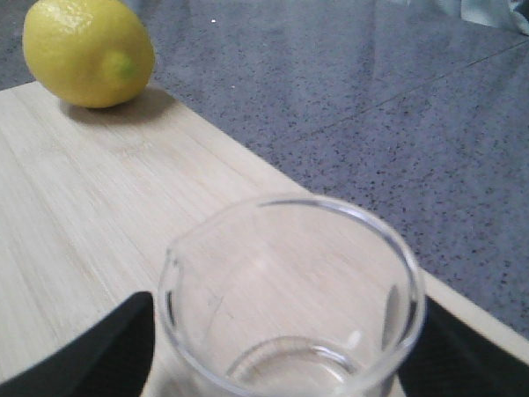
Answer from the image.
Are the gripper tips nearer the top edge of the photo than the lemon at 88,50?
no
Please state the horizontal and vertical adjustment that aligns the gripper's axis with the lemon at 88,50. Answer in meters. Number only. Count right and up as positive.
[-0.097, 0.065]
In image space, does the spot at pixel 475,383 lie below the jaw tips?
yes
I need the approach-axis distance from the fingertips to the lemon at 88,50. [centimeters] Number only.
13.8
